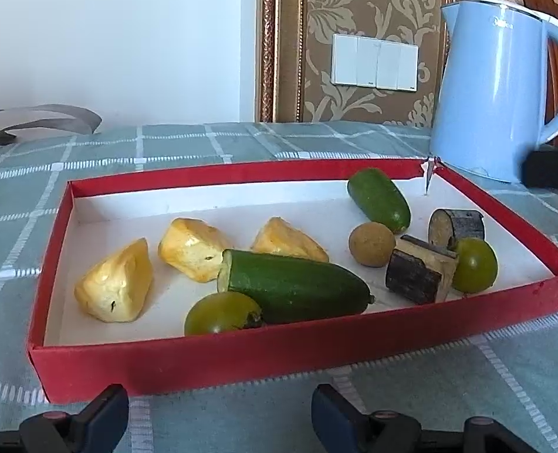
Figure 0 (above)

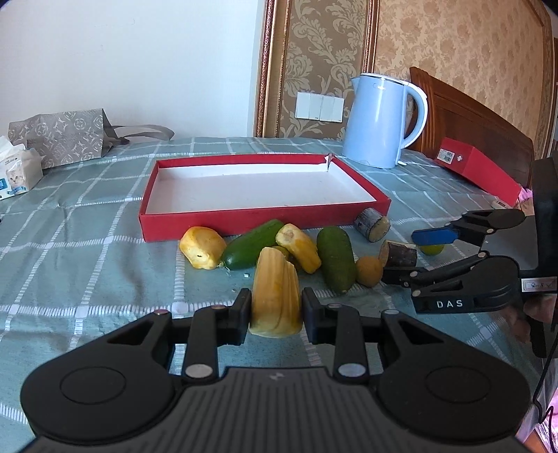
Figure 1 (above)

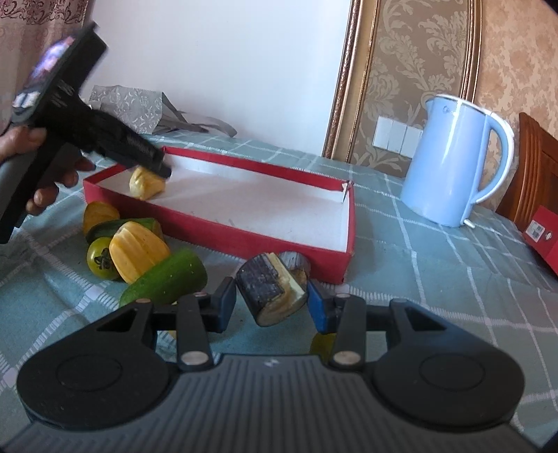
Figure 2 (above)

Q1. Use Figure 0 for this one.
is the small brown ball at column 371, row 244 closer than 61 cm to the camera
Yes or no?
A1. yes

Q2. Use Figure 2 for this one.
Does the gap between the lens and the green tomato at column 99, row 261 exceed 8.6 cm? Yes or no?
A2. yes

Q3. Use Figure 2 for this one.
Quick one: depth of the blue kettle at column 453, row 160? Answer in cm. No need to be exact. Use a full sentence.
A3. Looking through the camera, the blue kettle at column 453, row 160 is about 37 cm away.

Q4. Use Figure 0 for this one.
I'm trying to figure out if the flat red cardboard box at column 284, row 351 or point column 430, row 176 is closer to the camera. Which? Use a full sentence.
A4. Of the flat red cardboard box at column 284, row 351 and point column 430, row 176, the camera is closer to the flat red cardboard box at column 284, row 351.

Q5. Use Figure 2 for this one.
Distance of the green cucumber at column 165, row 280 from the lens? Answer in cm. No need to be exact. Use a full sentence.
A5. Along the camera's viewing axis, the green cucumber at column 165, row 280 is 16 cm out.

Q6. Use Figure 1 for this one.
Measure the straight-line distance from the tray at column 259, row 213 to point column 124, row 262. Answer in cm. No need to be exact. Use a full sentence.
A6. The segment joining the tray at column 259, row 213 and point column 124, row 262 has a length of 15 cm.

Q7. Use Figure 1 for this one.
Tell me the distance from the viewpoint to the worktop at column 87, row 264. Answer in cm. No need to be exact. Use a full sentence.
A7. From where the picture was taken, the worktop at column 87, row 264 is about 22 cm away.

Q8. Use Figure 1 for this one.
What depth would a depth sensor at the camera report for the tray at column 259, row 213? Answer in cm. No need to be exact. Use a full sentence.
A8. From where the picture was taken, the tray at column 259, row 213 is about 28 cm away.

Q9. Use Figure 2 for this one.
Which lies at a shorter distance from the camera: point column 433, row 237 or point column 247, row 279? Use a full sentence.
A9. In the depth comparison of point column 433, row 237 and point column 247, row 279, the closer one is point column 247, row 279.

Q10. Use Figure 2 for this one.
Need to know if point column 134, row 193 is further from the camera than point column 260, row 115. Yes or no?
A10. no

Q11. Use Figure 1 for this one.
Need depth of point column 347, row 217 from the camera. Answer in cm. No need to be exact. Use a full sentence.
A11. The z-distance from the camera to point column 347, row 217 is 32 cm.

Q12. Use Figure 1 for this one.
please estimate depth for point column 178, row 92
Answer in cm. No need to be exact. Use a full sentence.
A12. Point column 178, row 92 lies at roughly 73 cm from the camera.

